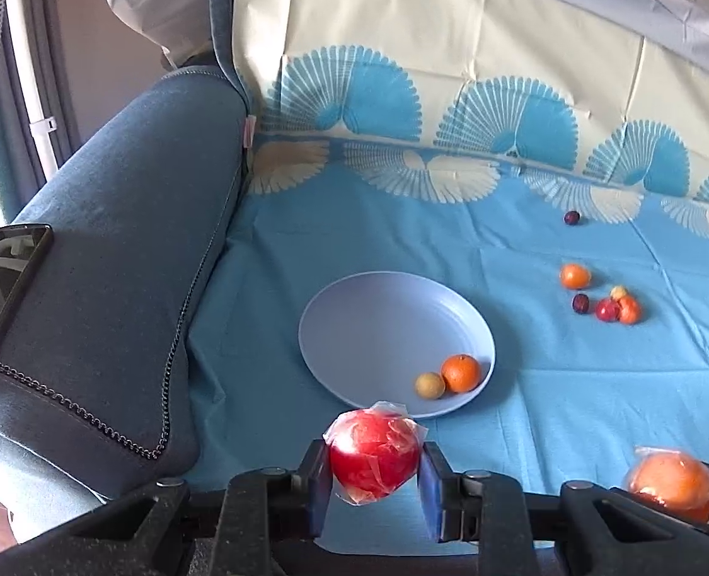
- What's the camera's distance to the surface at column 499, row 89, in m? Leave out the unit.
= 0.729
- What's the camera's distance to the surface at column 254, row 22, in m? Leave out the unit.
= 0.671
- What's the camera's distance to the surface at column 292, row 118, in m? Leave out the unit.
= 0.745
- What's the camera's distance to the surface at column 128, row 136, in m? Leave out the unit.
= 0.487
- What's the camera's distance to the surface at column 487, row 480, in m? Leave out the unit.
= 0.097
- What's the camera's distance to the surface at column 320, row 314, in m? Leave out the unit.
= 0.486
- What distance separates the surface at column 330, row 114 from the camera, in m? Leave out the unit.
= 0.748
